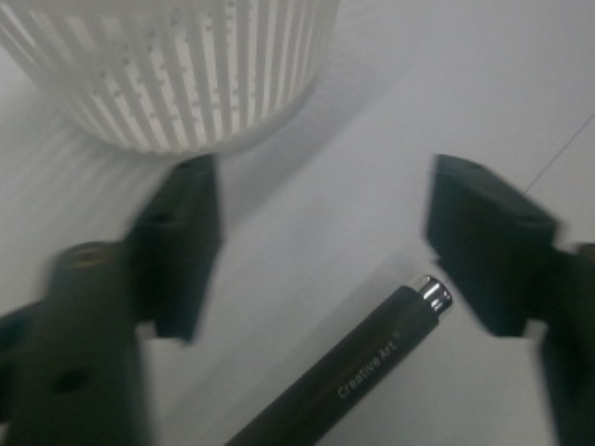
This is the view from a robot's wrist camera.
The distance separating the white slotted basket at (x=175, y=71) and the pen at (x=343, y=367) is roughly 10.4 centimetres.
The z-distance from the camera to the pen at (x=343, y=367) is 13.2 centimetres.
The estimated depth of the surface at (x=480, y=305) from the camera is 9.0 centimetres.
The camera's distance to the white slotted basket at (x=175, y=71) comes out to 11.1 centimetres.
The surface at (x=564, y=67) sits 21.0 centimetres from the camera.
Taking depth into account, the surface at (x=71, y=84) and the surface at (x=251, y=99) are 5.8 centimetres apart.
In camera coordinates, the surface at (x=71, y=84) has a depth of 11.9 centimetres.
